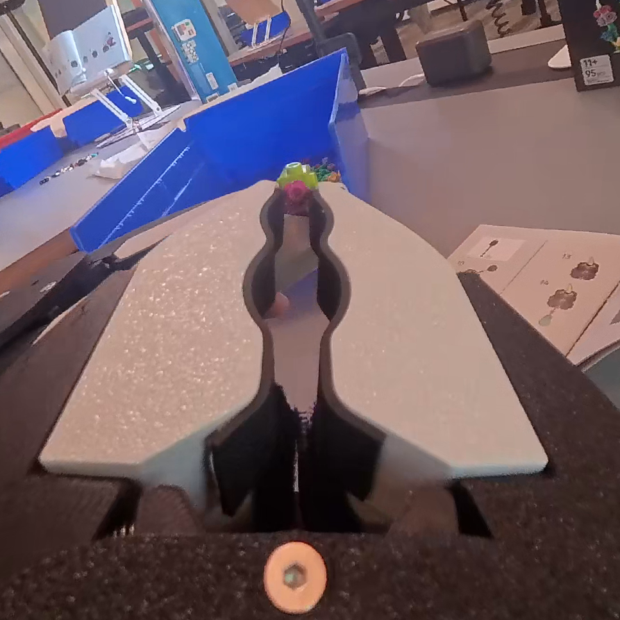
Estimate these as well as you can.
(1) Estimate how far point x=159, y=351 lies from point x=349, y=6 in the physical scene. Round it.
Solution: Looks like 236 cm.
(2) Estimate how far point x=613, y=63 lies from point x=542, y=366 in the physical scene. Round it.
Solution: Looks like 44 cm.
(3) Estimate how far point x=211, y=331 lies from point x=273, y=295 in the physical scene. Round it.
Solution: Looks like 3 cm.
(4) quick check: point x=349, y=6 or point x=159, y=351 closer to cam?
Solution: Going with point x=159, y=351.
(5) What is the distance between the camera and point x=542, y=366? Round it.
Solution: Approximately 8 cm.
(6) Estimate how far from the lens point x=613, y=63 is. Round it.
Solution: Looks like 40 cm.
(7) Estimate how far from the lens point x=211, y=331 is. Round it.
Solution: The camera is 8 cm from point x=211, y=331.
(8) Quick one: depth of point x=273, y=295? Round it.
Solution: 11 cm, roughly.
